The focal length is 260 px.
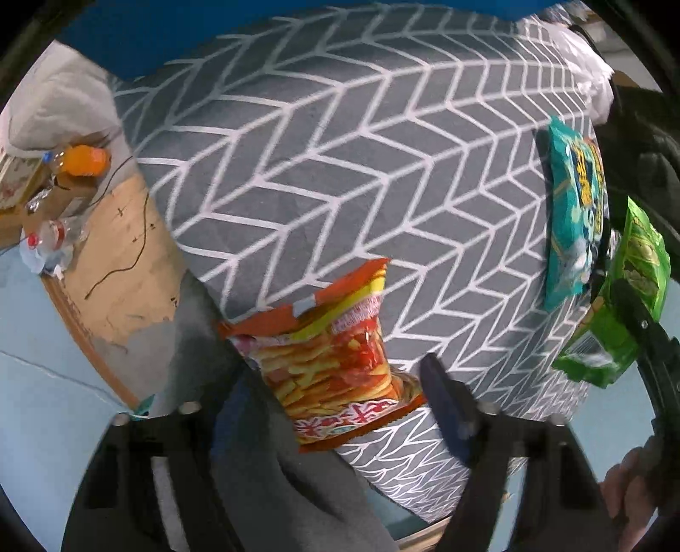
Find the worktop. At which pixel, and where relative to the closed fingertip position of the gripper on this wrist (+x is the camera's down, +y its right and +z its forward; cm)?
[340, 148], offset (-9.4, 0.1, -2.8)

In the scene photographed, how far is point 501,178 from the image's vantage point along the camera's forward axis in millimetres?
121

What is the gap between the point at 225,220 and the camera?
10.2 centimetres

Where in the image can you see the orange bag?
(331, 361)

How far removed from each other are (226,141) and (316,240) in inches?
2.39

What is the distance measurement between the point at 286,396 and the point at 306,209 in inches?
3.41

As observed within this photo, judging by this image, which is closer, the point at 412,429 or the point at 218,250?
the point at 218,250

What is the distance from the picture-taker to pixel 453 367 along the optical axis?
154 mm

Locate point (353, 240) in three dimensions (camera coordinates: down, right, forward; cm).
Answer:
(-2.0, 0.7, 11.6)

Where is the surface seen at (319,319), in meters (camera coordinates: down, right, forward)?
(0.015, -0.008, 0.113)

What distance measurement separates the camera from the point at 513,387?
18.2 cm

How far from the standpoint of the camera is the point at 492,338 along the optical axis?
15.5cm

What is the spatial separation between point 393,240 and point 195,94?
118 millimetres

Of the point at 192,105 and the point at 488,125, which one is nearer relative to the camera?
the point at 192,105

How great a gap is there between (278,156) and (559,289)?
0.705 ft

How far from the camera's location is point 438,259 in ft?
0.420

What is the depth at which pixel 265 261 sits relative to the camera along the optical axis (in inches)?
4.36

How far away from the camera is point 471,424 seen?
2.47 inches
